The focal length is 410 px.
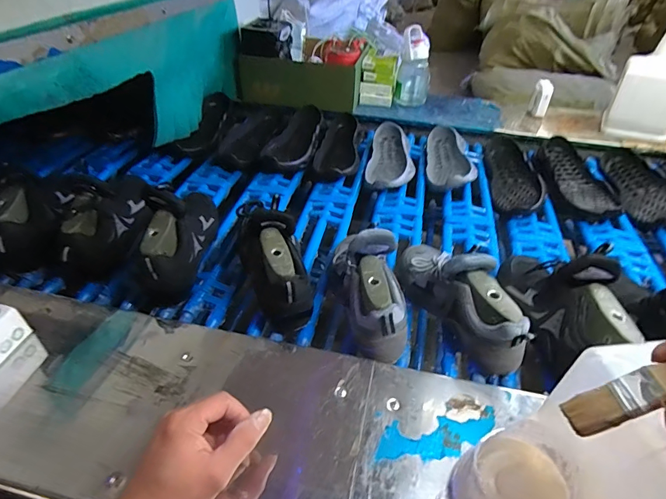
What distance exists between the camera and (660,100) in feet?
3.214

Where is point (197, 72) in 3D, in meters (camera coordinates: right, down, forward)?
(-0.317, -0.416, 0.952)

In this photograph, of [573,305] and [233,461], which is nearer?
[233,461]

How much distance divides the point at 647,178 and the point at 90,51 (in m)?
1.132

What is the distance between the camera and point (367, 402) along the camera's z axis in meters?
0.474

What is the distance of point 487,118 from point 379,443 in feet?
3.168

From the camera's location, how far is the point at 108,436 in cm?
44.1

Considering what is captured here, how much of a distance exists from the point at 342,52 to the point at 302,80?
5.35 inches

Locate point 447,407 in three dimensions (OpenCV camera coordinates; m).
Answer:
(0.133, 0.184, 0.471)

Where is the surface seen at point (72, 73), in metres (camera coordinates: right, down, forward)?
(-0.398, -0.269, 0.619)

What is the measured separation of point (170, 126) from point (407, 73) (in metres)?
0.680

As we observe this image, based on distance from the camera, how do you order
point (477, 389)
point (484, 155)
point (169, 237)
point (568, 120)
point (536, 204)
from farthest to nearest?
point (568, 120) → point (484, 155) → point (536, 204) → point (169, 237) → point (477, 389)

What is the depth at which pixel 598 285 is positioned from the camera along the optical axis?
519 millimetres

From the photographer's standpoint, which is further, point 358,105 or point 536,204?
point 358,105

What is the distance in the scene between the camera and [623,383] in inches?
10.81

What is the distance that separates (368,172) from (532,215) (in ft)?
1.192

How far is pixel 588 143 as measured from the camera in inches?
40.02

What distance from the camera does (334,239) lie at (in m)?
0.771

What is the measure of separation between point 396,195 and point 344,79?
40.6 centimetres

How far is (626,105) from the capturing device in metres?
1.026

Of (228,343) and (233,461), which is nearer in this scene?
(233,461)

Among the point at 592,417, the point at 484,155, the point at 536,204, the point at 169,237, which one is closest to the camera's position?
the point at 592,417

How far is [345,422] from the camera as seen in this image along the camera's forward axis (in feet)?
1.495
